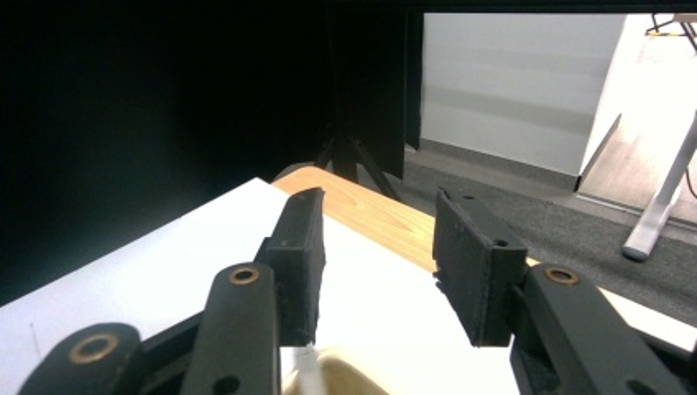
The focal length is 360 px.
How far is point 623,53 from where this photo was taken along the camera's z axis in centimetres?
127.9

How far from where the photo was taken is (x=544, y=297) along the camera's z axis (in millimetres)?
63

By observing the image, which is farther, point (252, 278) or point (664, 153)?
point (664, 153)

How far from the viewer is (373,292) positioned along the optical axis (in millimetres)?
337

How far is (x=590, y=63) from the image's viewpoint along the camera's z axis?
1214 mm

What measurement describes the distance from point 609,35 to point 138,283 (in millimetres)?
1448

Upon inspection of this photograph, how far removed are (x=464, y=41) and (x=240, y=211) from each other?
1.359 meters

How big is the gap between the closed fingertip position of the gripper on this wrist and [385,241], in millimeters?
316

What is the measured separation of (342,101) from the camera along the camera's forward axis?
4.221ft

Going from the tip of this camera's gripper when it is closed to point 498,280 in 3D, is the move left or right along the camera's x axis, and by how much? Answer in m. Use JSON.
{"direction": "right", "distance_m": 0.023}

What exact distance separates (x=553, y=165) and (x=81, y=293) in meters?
1.590

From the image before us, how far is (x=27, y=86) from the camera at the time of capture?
56.2 cm

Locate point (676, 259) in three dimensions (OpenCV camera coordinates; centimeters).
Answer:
(105.3, 20.0, 113.8)

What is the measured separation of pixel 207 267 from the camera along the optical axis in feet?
1.270

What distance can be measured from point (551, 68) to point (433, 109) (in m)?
0.558

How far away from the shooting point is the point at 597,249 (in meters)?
1.204

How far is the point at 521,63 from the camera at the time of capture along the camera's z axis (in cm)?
136.3

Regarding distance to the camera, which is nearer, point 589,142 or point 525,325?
point 525,325

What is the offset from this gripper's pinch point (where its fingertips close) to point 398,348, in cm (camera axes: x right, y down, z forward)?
(3.2, 11.5, 17.5)

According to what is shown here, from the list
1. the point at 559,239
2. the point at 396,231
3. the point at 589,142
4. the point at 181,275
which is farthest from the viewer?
the point at 589,142

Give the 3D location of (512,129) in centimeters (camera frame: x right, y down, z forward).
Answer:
(69.9, -28.8, 151.6)

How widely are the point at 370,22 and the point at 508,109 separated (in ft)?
2.360

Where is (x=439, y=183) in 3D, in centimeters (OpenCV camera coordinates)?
(41.8, -6.1, 162.7)

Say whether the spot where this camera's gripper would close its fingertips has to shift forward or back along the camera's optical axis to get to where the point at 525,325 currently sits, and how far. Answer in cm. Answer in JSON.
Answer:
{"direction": "back", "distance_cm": 4.2}

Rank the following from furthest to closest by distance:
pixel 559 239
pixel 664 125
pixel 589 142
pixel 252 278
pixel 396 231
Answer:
pixel 664 125 → pixel 589 142 → pixel 559 239 → pixel 396 231 → pixel 252 278

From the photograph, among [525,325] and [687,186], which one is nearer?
[525,325]

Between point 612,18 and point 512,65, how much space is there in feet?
1.105
